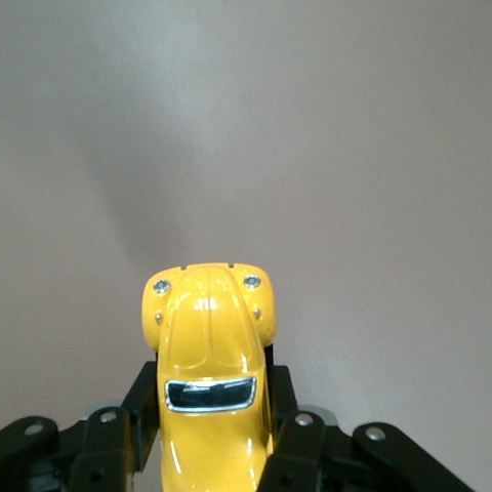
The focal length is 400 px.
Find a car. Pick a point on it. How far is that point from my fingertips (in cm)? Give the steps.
Where the fingertips would meet: pixel (216, 400), depth ≈ 16.4 cm
Car: pixel (209, 313), depth ≈ 13.7 cm
Forward = object depth - fingertip depth = 13.7 - 16.4 = -2.7 cm
Right of the fingertips ≈ 0.0 cm
Down from the fingertips ≈ -4.1 cm
Straight-line distance = √(forward² + right² + down²) = √((-2.7)² + 0.0² + (-4.1)²) = 4.9 cm
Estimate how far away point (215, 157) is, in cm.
32.9
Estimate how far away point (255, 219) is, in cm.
33.4
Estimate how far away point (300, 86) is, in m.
0.33
